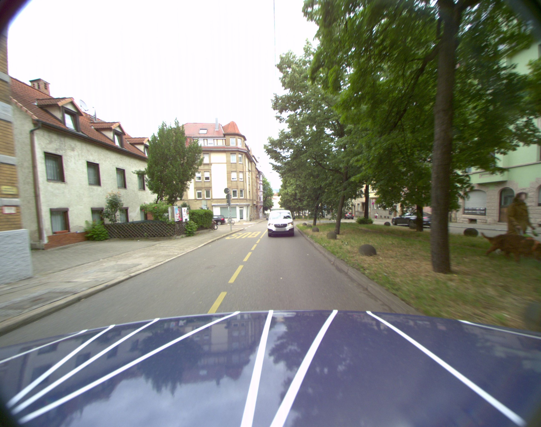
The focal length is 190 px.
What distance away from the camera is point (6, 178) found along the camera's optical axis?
483 cm

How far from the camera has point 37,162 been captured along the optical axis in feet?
32.1

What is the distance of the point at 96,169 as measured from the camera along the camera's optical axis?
42.8 ft

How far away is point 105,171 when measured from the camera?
1358 cm

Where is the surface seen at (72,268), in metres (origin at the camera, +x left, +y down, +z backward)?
(6.97, 1.85, -6.66)

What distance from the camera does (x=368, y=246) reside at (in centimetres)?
782

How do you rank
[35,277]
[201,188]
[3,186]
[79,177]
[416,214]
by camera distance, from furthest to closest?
[201,188]
[79,177]
[416,214]
[35,277]
[3,186]

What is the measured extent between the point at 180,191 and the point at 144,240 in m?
4.63

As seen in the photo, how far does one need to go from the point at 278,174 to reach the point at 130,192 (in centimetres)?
1276

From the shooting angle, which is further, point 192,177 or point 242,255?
point 192,177

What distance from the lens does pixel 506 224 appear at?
4935 millimetres

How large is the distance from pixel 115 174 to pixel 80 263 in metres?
9.82

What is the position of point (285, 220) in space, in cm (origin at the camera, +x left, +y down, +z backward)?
(-104, 35, -1380)

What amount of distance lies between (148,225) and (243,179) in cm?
2472

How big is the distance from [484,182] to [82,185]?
3087cm

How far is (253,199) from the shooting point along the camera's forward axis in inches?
1728

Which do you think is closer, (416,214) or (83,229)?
(416,214)

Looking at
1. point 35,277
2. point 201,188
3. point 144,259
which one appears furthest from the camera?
point 201,188

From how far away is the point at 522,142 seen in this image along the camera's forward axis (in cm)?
657

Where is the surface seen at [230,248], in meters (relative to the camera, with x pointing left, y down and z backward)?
(2.09, 1.69, -9.69)

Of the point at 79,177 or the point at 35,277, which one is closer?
the point at 35,277

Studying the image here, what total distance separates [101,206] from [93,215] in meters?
0.74

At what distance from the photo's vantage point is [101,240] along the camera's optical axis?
480 inches
